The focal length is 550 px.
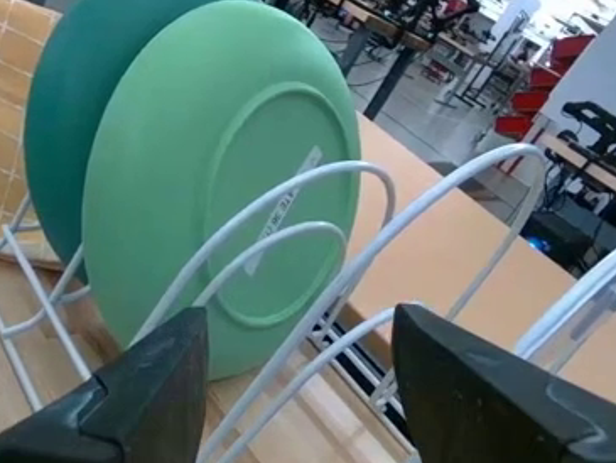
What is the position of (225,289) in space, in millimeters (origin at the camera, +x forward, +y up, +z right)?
(314, -34, -48)

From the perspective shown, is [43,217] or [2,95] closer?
[43,217]

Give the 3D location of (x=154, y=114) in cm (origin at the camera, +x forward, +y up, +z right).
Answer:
(26.2, 5.7, -7.5)

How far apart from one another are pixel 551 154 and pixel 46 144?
2804 millimetres

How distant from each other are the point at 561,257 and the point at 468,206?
63.64 inches

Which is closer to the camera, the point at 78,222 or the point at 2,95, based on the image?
the point at 78,222

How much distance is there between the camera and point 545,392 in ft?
0.239

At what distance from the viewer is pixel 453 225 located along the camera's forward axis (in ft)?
3.258

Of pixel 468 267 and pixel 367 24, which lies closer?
pixel 468 267

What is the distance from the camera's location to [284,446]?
1.208 feet

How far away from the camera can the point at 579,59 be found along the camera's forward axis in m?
4.770

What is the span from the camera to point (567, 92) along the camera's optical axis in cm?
483.6

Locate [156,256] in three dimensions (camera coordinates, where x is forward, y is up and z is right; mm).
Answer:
(272, -12, -77)

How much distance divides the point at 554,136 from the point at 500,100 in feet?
9.235

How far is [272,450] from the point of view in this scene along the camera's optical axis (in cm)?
36.1

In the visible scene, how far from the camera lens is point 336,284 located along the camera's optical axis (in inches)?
8.16

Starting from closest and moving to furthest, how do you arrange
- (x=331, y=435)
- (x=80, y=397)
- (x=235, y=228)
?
(x=80, y=397), (x=235, y=228), (x=331, y=435)

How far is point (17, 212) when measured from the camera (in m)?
0.355

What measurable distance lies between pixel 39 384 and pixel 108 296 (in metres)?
0.086

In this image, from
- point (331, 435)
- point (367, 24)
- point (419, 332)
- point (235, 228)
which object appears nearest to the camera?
point (419, 332)

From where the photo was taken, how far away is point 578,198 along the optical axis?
2879 mm

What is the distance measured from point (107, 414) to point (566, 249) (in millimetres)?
2722

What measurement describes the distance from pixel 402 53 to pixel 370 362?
313.9cm
